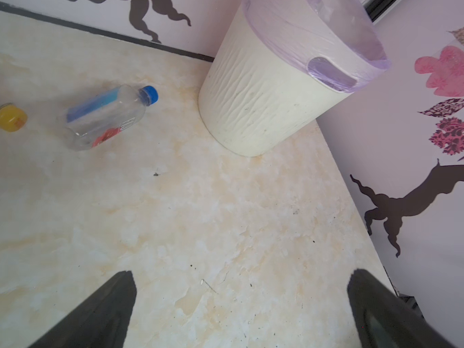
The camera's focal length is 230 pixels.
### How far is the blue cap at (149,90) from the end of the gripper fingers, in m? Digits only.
0.39

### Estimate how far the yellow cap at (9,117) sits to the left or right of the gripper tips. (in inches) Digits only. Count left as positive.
+11

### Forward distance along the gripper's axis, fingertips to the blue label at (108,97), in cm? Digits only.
31

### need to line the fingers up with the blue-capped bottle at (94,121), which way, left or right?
left

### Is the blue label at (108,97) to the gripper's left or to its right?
left

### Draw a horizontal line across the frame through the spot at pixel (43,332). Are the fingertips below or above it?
above

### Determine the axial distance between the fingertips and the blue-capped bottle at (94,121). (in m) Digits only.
0.30

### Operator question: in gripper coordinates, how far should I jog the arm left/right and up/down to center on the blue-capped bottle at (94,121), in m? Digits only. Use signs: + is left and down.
(+0.24, +0.03)

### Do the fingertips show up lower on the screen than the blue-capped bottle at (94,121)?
yes

